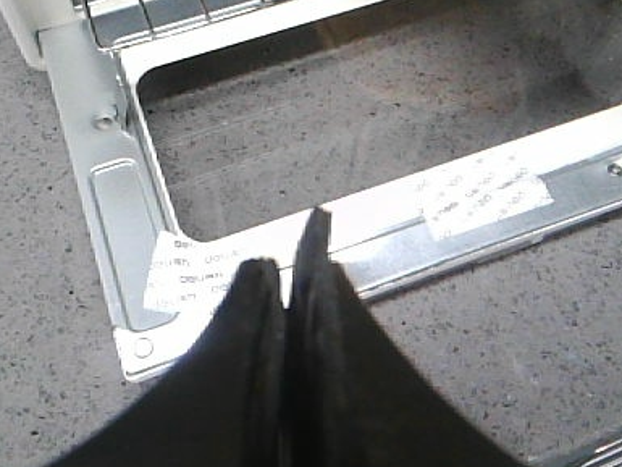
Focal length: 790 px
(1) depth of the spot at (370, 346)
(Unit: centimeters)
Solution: About 9.4 centimeters
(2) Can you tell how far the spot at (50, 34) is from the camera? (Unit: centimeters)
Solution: About 33.8 centimeters
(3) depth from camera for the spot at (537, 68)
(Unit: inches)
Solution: About 14.9 inches
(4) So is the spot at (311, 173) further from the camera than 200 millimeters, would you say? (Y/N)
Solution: Y
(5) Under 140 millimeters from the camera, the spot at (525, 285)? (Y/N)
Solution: N
